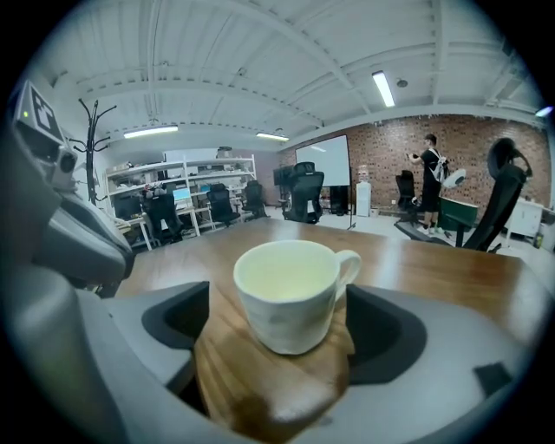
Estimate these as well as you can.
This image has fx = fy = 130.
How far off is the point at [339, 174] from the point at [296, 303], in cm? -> 255 cm.
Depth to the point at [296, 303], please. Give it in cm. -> 7 cm.
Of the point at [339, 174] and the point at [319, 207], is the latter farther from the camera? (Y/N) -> N.
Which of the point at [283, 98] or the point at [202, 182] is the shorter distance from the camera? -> The point at [283, 98].
